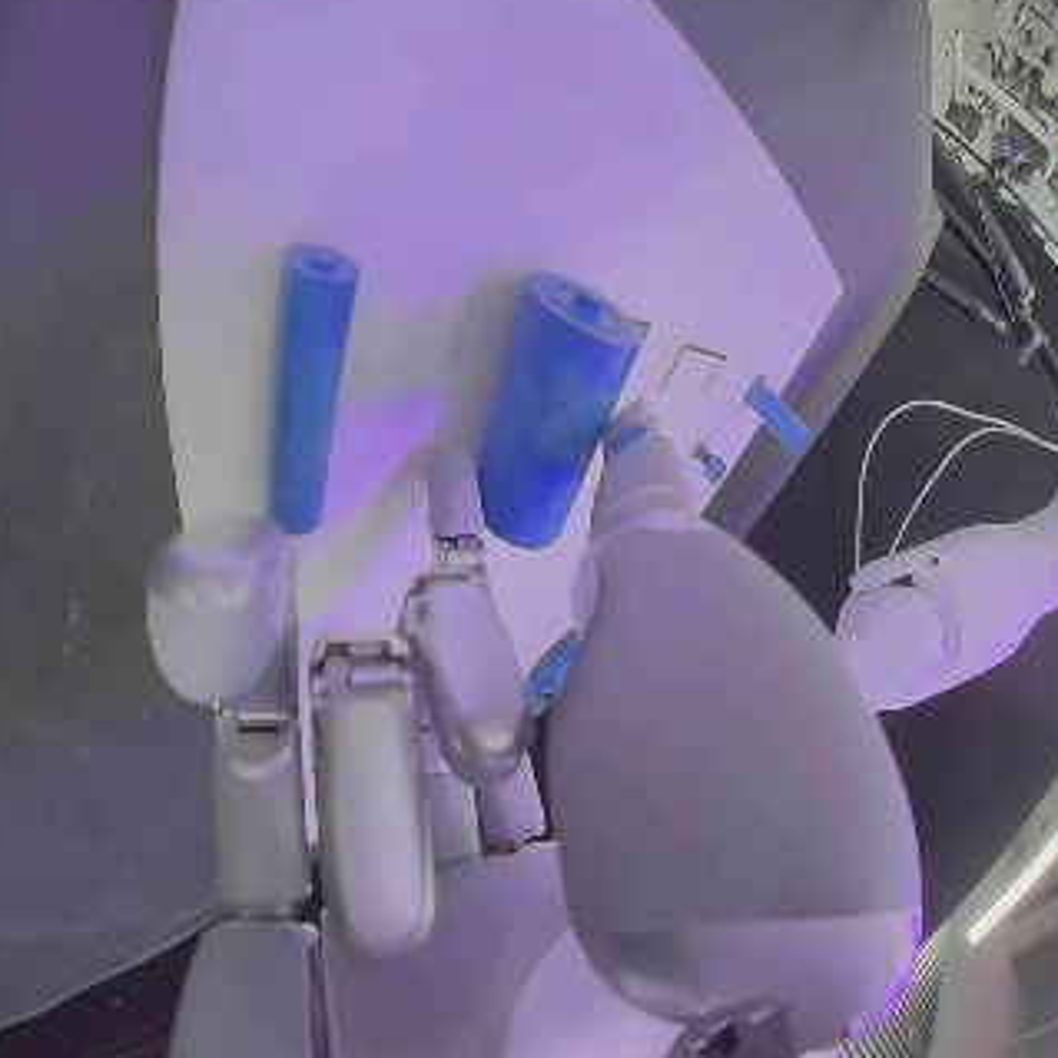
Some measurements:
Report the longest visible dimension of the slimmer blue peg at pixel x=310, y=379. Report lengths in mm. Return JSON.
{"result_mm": 50}
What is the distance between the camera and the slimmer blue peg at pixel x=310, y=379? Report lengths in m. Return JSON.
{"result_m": 0.073}
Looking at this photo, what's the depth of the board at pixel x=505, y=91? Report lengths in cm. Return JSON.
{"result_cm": 7.1}
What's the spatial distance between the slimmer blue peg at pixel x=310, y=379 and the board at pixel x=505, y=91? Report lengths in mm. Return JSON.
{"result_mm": 62}
